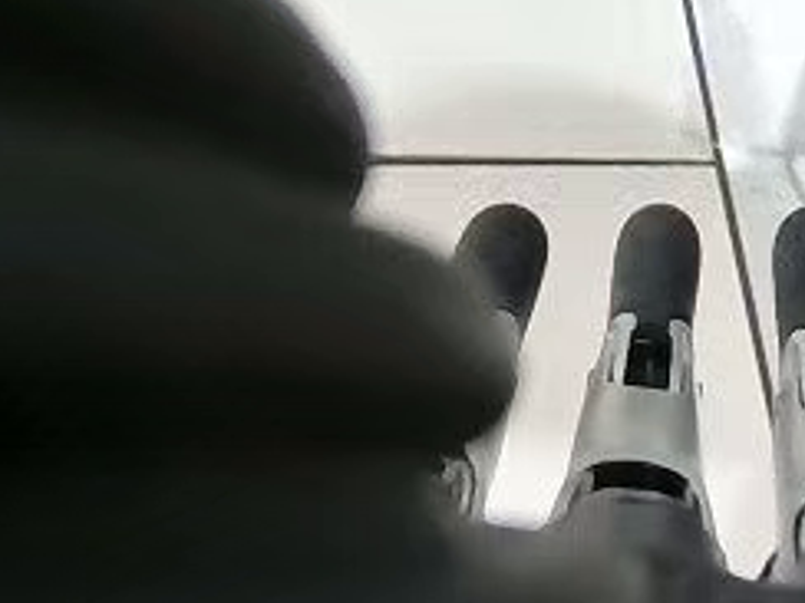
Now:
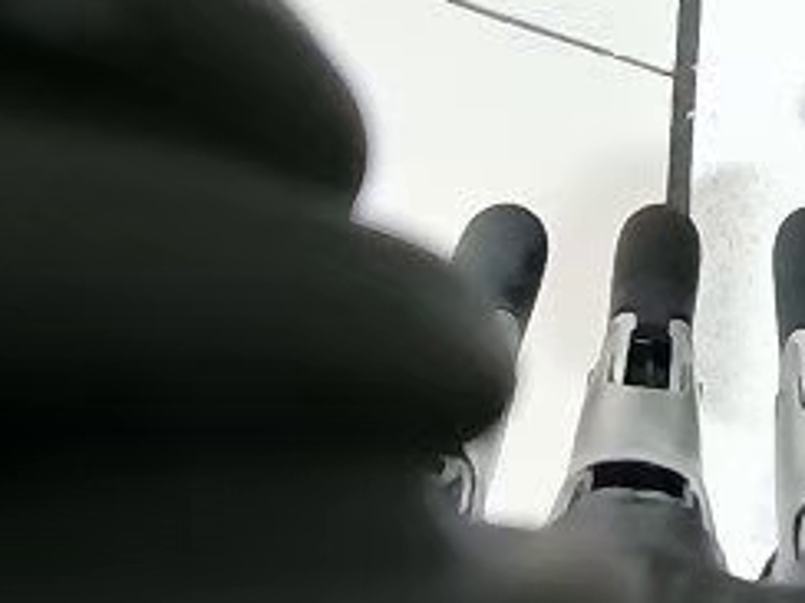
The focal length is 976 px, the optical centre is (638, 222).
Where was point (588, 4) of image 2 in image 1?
[627, 118]
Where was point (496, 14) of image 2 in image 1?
[557, 158]
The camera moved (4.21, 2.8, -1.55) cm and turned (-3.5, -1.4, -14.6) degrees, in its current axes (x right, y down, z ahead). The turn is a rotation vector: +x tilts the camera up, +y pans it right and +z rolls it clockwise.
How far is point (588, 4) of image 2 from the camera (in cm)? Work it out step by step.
In image 1: (627, 118)
Lens distortion: small
Corrected for the turn = (627, 118) rotated by (3.5, 1.4, 14.6) degrees = (685, 61)
Parallax in x = 685 - 588 = 97 px
Pixels from centre = 685 - 638 = 47 px
Depth = (focal length × move right - pixels from centre × move ahead) / parallax = (976 × 4.21 - 47 × (-1.55)) / 97 = (4108.96 - (-72.85)) / 97 = 4181.81 / 97 = 43.1 cm
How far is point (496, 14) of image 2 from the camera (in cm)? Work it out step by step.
In image 1: (557, 158)
Lens distortion: small
Corrected for the turn = (557, 158) rotated by (3.5, 1.4, 14.6) degrees = (607, 83)
Parallax in x = 607 - 496 = 111 px
Pixels from centre = 607 - 638 = -31 px
Depth = (focal length × move right - pixels from centre × move ahead) / parallax = (976 × 4.21 - (-31) × (-1.55)) / 111 = (4108.96 - 48.05) / 111 = 4060.91 / 111 = 36.6 cm
